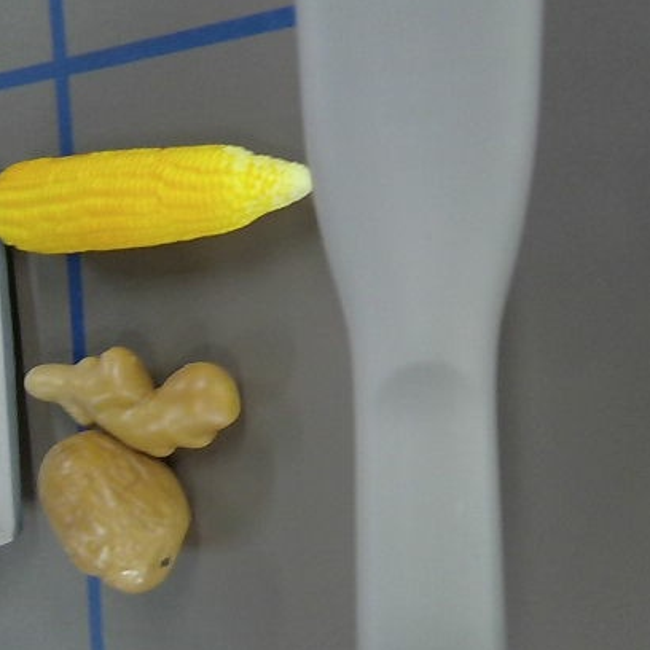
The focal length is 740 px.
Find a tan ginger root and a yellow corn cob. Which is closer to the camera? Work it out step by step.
Tan ginger root: pixel (105, 391), depth ≈ 38.6 cm
Yellow corn cob: pixel (144, 196), depth ≈ 34.5 cm
Comparison: 34.5 < 38.6
Answer: yellow corn cob
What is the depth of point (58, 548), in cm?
44.7
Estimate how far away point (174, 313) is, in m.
0.398
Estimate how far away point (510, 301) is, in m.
0.325
